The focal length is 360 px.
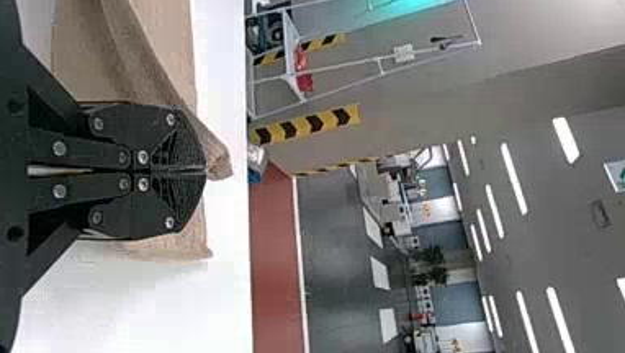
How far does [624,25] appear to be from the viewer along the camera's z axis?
187.6cm

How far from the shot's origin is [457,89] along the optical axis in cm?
210.5

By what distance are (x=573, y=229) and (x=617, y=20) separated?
9.323 feet

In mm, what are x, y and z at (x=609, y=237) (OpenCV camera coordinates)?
(2791, 577, 3230)

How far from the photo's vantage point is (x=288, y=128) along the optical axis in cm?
242.8

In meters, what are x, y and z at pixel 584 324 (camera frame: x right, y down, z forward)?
(3.314, 1.802, 4.216)

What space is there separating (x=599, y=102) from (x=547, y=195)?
2592 mm

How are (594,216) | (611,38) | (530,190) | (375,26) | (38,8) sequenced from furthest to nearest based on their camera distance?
(530,190), (594,216), (375,26), (611,38), (38,8)

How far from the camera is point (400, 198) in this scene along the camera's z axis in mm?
8543

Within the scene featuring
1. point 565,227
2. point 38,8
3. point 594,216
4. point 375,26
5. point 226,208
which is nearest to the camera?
point 38,8

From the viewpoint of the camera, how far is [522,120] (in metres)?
2.534

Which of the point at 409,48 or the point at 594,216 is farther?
the point at 594,216

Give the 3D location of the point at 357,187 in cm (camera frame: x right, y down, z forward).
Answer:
(84.7, 19.5, 666.3)

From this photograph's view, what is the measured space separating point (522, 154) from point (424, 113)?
12.398 ft

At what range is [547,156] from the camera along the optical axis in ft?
14.069

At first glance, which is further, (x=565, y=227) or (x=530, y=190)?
(x=530, y=190)

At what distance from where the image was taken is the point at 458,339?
12.787m

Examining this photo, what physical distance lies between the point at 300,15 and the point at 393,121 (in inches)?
43.21

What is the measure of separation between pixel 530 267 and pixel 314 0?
231.15 inches

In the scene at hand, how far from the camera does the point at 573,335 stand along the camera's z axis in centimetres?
467.4

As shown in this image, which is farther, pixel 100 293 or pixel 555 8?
pixel 555 8

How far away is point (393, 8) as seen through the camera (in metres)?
2.451

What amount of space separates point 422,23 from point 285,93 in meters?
1.043
